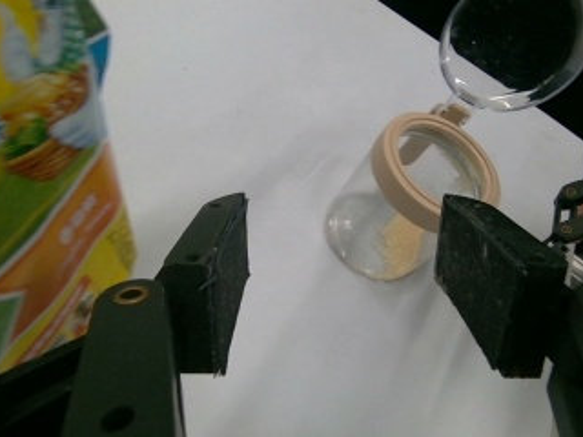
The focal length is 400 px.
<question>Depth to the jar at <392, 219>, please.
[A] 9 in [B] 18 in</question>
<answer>A</answer>
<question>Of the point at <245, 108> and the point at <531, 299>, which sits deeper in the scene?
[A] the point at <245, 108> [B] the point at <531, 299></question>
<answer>A</answer>
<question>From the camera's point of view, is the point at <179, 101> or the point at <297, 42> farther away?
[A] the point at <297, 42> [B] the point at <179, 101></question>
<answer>A</answer>
